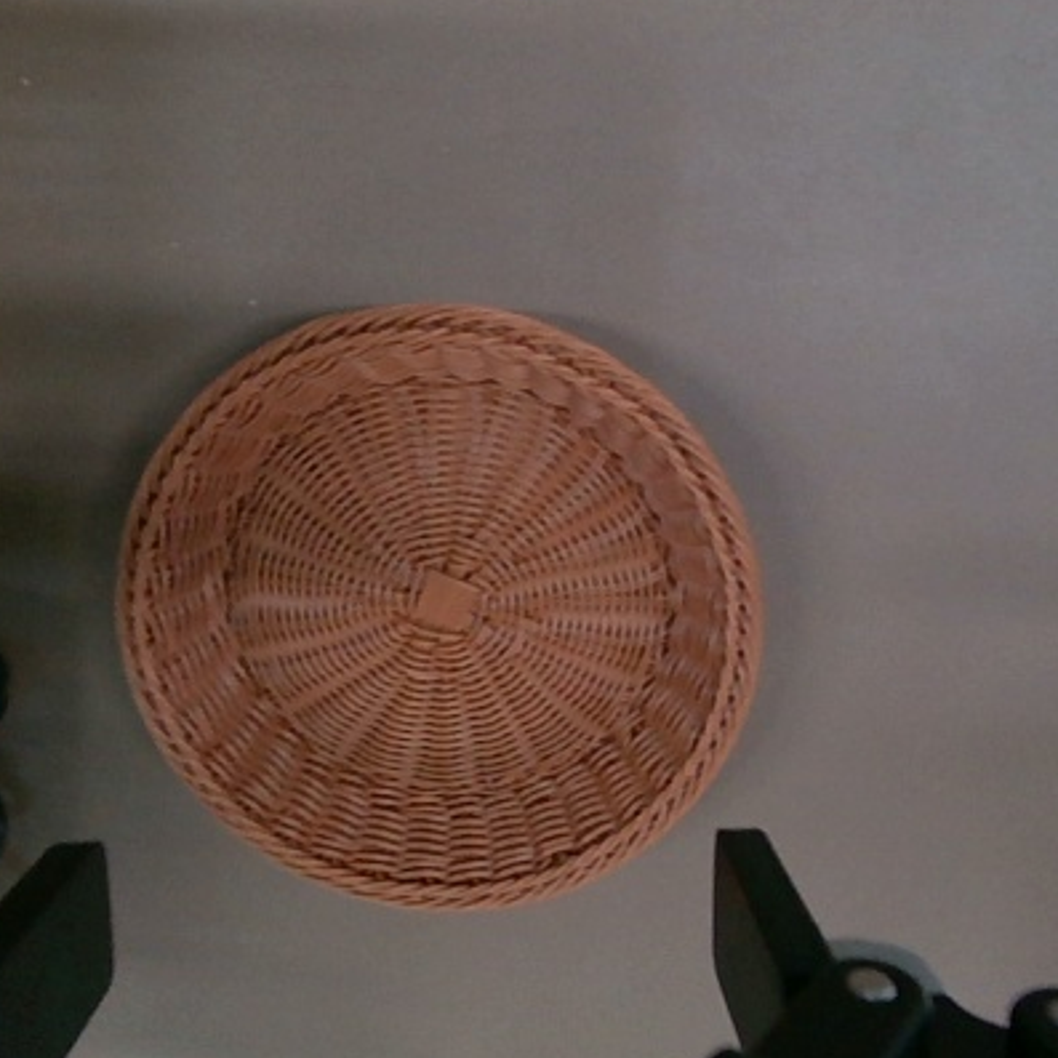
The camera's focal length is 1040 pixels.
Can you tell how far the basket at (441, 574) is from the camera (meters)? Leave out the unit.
0.506
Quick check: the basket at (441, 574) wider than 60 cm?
No
